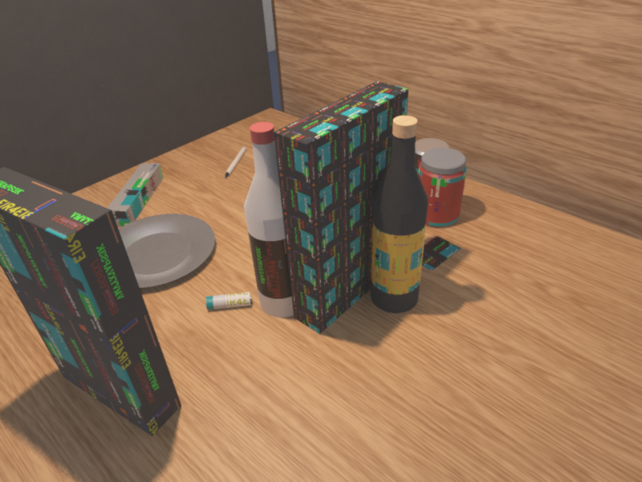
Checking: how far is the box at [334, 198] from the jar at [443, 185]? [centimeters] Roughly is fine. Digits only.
32

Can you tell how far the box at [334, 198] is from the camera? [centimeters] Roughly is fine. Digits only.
64

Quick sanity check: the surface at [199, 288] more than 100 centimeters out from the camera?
No.

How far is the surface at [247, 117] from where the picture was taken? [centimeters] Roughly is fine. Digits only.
139

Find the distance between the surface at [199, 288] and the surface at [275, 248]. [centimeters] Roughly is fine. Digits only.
21

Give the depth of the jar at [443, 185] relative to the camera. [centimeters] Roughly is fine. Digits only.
89

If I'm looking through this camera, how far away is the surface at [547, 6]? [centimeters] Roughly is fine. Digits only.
88

